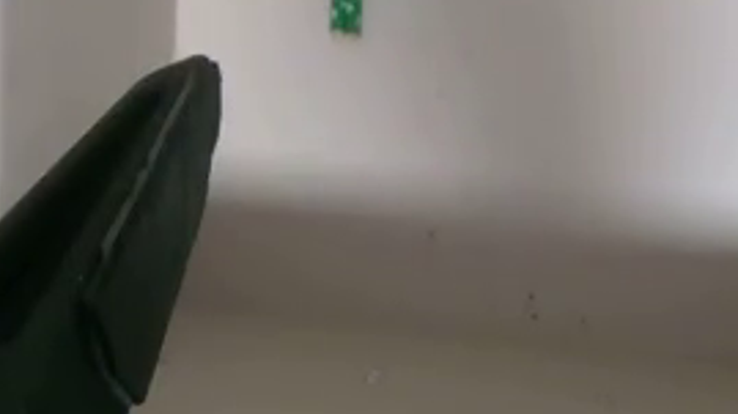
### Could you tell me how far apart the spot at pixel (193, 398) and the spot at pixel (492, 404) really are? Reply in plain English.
The vector from the spot at pixel (193, 398) to the spot at pixel (492, 404) has a length of 11.6 cm.

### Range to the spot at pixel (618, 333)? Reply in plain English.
The spot at pixel (618, 333) has a depth from the camera of 41.9 cm.

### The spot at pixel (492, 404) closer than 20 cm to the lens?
Nope

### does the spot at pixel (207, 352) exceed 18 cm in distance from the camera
Yep

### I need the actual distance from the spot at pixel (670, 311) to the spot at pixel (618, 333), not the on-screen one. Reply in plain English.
A string stretched from the spot at pixel (670, 311) to the spot at pixel (618, 333) would measure 2.7 cm.

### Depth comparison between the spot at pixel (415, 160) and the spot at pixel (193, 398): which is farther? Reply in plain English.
As for the spot at pixel (415, 160) and the spot at pixel (193, 398), the farther away is the spot at pixel (415, 160).

